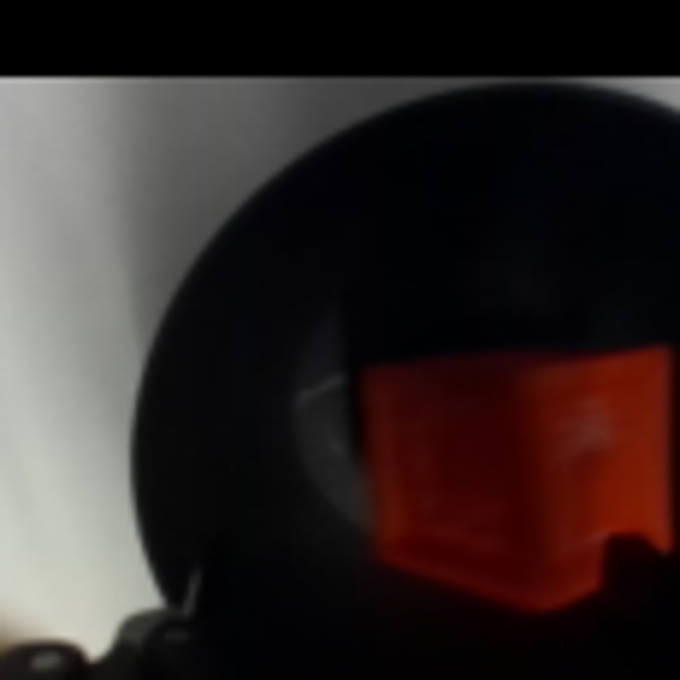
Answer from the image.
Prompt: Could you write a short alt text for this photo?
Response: A blurry, dim view of a bright angular object in front of a large dark rounded shape, with a pale grey background.

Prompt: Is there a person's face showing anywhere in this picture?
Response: No, there is no face in view.

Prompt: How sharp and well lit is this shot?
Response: Blurry and mostly dark

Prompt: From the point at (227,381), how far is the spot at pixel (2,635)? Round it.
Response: The distance is about 13 centimeters.

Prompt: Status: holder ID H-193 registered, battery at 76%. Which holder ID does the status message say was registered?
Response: The registered holder ID is H-193.

